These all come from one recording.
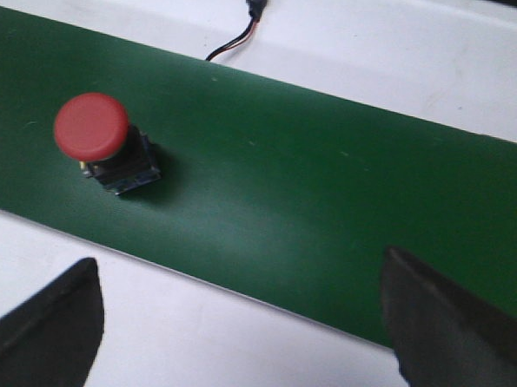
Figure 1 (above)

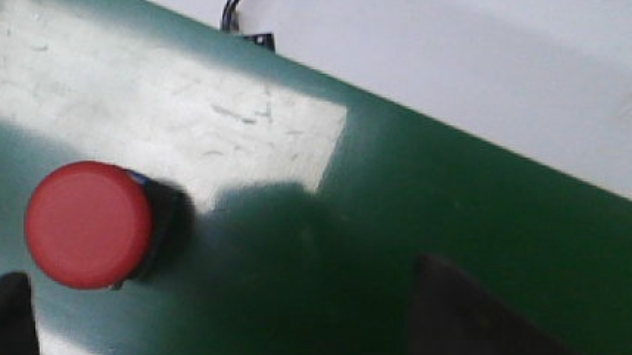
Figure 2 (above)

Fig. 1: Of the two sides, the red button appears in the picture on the left.
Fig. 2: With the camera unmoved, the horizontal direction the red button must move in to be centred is right.
